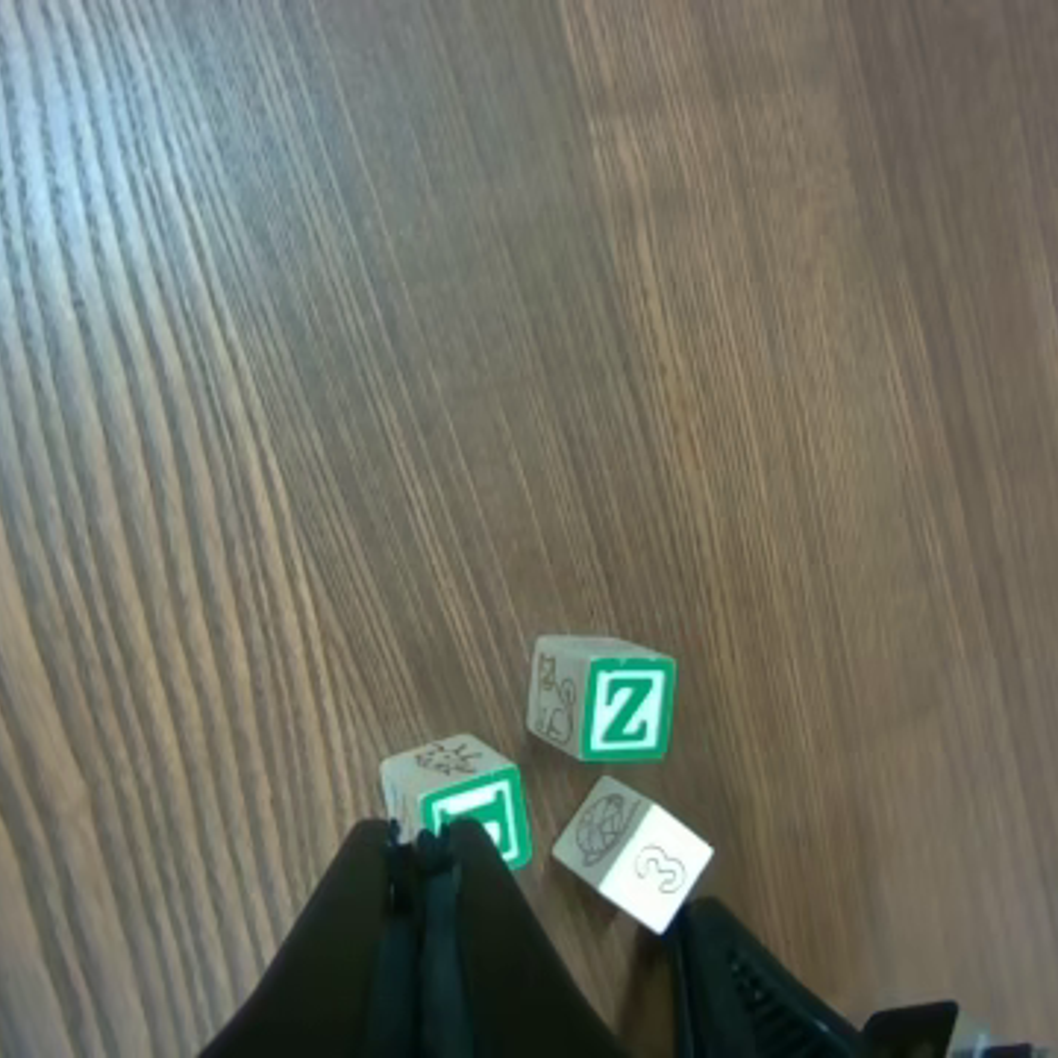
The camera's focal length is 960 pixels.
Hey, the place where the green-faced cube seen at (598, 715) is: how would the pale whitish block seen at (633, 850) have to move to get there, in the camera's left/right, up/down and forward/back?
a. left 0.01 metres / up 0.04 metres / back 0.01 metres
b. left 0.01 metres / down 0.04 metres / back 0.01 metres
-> a
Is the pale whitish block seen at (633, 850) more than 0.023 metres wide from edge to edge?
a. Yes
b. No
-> a
